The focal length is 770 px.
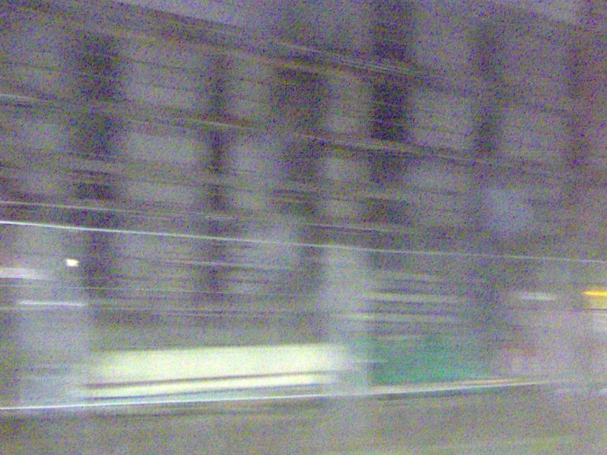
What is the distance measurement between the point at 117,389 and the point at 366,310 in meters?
7.57

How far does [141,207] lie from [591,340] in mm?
10798

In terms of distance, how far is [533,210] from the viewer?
23.1 metres

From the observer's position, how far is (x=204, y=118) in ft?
60.6

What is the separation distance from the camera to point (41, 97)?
57.5 ft

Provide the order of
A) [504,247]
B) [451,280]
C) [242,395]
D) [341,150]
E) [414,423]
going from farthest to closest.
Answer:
[341,150]
[504,247]
[451,280]
[242,395]
[414,423]

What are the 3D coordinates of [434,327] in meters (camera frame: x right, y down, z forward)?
(2.93, 2.13, 16.96)

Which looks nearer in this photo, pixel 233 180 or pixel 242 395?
pixel 242 395

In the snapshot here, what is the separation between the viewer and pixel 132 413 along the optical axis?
8545 mm

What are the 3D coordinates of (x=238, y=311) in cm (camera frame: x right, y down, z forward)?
(-153, 197, 1906)

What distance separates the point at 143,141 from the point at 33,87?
8.71 ft

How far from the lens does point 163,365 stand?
994cm

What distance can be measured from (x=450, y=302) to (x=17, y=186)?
30.3 feet

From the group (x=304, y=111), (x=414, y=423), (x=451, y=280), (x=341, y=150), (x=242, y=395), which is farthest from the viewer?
(x=304, y=111)

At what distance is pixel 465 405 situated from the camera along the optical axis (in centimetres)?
951

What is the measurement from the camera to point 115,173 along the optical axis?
61.3 feet

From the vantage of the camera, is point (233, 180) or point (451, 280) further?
point (233, 180)

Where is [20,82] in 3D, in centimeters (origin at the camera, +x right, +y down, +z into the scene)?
(-545, -269, 1640)

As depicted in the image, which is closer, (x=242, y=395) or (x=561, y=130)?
(x=242, y=395)

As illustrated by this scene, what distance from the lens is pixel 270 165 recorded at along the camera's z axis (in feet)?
64.4

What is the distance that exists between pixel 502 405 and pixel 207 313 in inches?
408

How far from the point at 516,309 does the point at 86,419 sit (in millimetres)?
12175

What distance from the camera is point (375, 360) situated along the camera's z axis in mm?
13246
